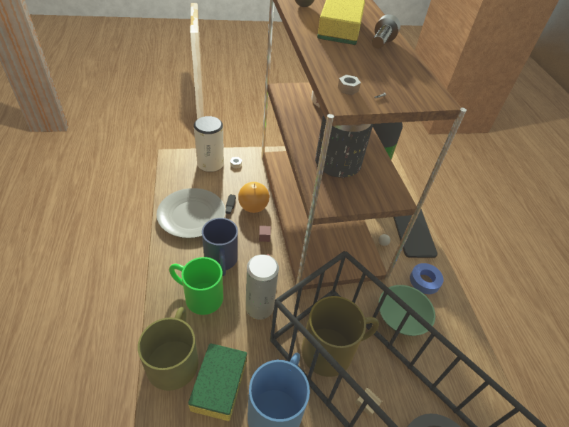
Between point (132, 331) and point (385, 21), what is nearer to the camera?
point (385, 21)

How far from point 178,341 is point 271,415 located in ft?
0.656

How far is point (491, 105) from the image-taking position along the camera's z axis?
2540mm

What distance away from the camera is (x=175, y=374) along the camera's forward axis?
0.647 metres

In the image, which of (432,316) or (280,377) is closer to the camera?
(280,377)

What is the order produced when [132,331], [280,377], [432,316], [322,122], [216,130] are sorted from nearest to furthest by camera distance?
[280,377], [322,122], [432,316], [216,130], [132,331]

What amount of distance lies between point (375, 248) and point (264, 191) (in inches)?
10.50

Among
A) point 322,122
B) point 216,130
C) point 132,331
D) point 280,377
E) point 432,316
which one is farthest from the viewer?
point 132,331

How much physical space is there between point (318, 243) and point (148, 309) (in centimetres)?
35.9

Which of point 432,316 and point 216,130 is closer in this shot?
point 432,316

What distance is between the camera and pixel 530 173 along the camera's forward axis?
8.075 ft

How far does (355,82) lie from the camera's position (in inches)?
22.53

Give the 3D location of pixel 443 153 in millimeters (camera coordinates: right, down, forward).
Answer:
(233, -88, 624)

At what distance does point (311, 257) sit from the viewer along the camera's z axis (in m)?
0.871

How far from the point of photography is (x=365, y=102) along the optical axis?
0.565 m

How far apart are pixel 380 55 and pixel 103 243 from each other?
158.4 cm

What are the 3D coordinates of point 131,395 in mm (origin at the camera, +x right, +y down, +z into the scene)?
(-521, 620, 1453)

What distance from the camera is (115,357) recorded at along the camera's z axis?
1.536 meters

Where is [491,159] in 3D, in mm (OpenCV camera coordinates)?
(1228, -322, 2522)

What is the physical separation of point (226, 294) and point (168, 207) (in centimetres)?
25.4

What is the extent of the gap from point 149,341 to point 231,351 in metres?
0.134

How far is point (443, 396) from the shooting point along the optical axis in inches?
27.77

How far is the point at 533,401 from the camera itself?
155.3cm
